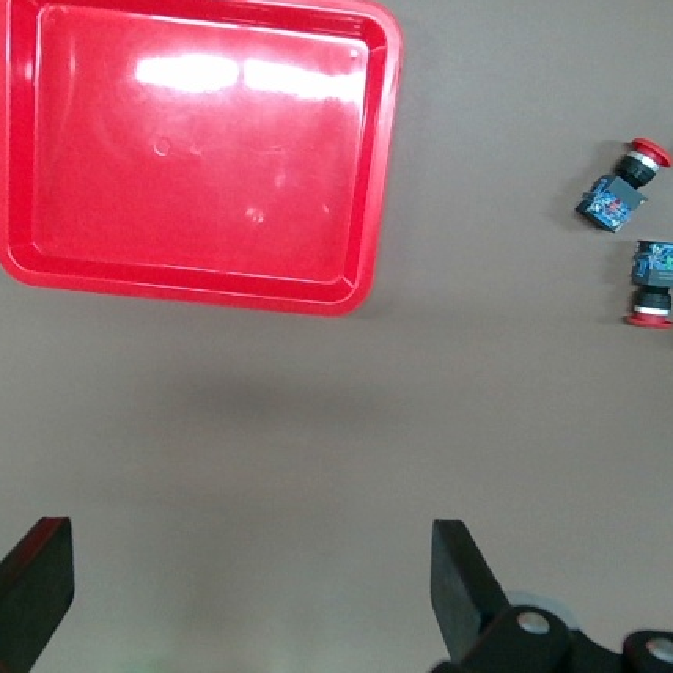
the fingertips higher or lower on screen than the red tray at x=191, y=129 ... lower
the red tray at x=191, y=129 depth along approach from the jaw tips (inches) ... 15.2
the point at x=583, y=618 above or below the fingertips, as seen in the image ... below
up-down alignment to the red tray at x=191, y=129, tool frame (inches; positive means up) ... 7.1
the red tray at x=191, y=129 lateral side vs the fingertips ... left
